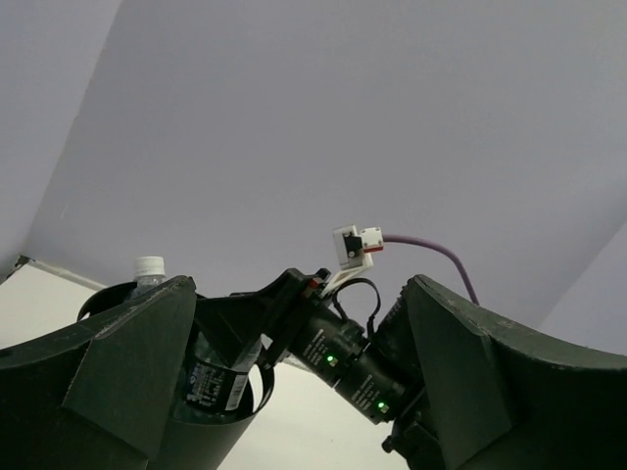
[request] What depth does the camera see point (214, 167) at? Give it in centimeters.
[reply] 74.8 centimeters
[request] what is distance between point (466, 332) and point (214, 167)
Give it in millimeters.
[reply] 715 millimeters
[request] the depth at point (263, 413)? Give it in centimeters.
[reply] 71.6 centimeters
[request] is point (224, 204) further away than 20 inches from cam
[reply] yep
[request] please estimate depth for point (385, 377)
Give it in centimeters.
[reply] 31.9 centimeters
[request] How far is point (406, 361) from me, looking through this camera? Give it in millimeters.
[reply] 316 millimeters
